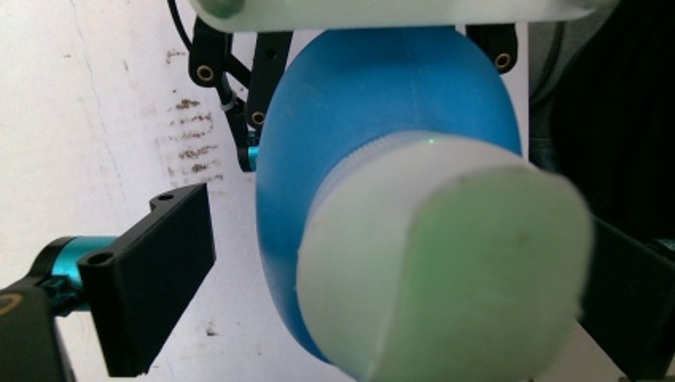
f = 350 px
extra camera distance the spot at column 115, row 226 compared to the spot at column 172, row 250 = 18.1 cm.
the spot at column 196, row 296 camera range = 27.3 cm.
the spot at column 152, row 88 distance from viewpoint = 24.0 cm.
lens-to-spot at column 239, row 226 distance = 26.3 cm.
measured depth of the spot at column 99, row 196 = 25.7 cm.
the spot at column 29, row 194 distance to camera = 25.6 cm.
the spot at column 196, row 296 to the spot at column 115, row 226 straight line = 8.2 cm.
